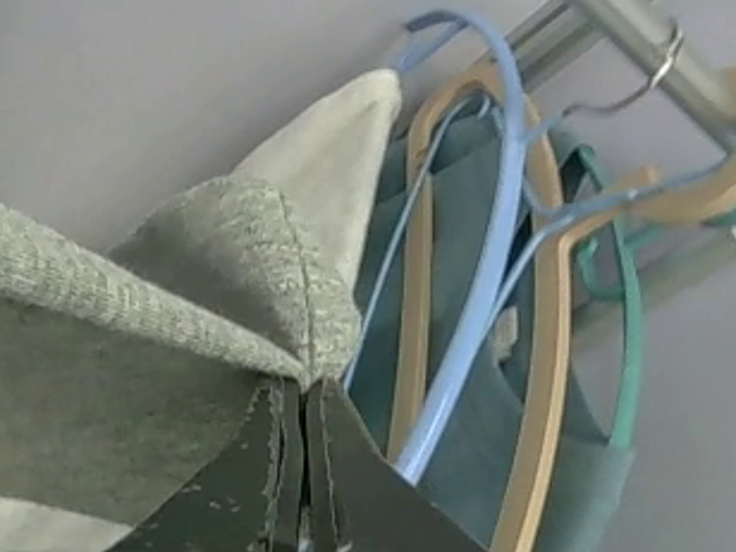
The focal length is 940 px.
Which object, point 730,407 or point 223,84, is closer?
point 730,407

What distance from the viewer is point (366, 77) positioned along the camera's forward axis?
567 millimetres

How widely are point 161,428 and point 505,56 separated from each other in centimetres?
36.0

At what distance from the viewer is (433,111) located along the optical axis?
63.5cm

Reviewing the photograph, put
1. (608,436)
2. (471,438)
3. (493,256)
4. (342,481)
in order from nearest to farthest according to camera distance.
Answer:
1. (342,481)
2. (493,256)
3. (608,436)
4. (471,438)

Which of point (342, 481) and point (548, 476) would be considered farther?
point (548, 476)

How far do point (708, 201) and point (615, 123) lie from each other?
0.652 feet

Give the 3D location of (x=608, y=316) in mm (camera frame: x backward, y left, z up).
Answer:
(-446, -112, -19)

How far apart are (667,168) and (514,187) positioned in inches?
6.16

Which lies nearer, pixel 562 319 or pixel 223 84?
pixel 562 319

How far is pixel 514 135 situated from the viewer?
0.412 metres

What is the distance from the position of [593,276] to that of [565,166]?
0.319ft

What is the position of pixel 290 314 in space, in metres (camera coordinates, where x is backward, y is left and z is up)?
(-0.136, 0.011, -0.006)

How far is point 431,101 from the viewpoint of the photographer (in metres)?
0.639

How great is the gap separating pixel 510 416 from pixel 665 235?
0.438 feet

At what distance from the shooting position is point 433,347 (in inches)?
19.70

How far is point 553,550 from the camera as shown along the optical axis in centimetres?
36.7

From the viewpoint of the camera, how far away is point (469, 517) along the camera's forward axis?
1.314 ft

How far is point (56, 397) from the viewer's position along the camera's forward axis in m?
0.146

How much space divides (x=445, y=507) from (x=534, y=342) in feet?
0.273

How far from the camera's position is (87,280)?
124 mm

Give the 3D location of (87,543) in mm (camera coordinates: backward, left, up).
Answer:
(-487, 149, -142)

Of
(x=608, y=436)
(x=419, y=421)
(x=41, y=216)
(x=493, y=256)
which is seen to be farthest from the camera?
(x=41, y=216)
